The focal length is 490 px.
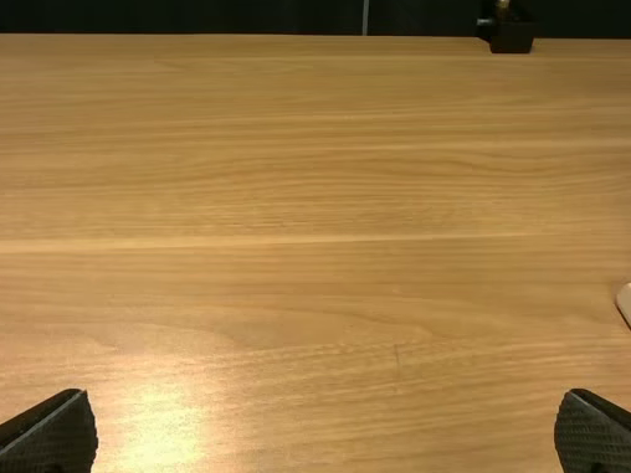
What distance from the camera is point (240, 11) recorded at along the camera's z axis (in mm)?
565

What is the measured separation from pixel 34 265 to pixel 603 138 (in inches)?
17.64

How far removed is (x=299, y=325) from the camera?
0.849ft

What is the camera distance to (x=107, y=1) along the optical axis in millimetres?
552

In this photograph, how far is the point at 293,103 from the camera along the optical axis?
445 mm

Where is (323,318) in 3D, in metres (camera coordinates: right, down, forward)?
(0.004, 0.045, 0.263)

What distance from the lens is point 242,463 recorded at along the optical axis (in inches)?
7.99

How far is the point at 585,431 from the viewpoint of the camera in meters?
0.072

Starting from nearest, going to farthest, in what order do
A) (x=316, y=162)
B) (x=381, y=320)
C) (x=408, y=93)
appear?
1. (x=381, y=320)
2. (x=316, y=162)
3. (x=408, y=93)

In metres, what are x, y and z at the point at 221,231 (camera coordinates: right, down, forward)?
(-0.060, -0.003, 0.313)

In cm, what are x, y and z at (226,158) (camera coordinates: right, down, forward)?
(-6.8, -6.0, 37.5)

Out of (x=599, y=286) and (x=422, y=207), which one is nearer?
(x=599, y=286)

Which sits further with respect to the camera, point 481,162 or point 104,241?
point 481,162

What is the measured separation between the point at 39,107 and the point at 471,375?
1.349 feet

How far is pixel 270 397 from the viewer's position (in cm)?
22.6

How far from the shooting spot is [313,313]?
0.265 m

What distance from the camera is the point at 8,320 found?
254 millimetres

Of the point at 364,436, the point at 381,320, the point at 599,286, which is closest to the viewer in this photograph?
the point at 364,436

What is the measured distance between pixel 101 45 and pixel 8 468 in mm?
562

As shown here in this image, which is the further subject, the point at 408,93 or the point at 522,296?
the point at 408,93

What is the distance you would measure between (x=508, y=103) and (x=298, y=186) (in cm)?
24.2

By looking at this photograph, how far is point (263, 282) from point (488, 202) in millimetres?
172

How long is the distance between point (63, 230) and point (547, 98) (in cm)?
43.7
